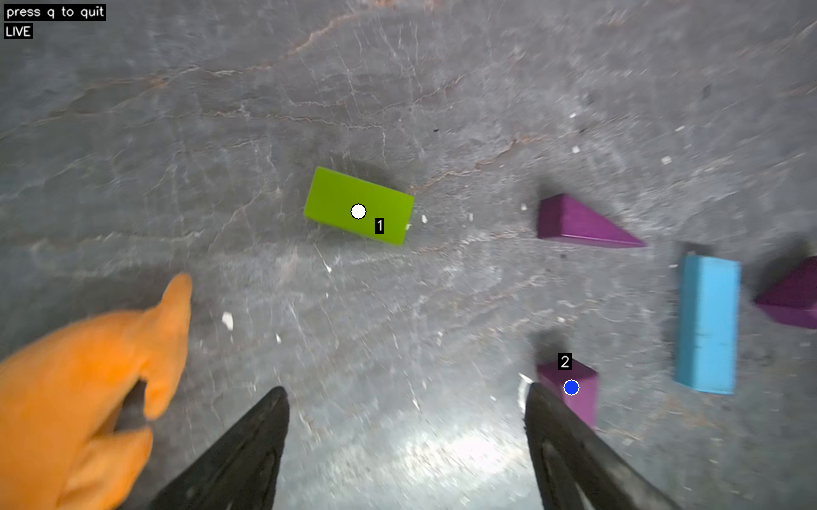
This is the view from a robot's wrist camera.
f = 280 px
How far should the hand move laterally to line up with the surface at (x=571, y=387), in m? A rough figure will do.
0.10 meters to the right
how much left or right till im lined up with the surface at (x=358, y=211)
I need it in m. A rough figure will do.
0.03 meters to the left
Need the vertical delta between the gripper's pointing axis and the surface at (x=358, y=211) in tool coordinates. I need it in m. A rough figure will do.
0.03 meters up
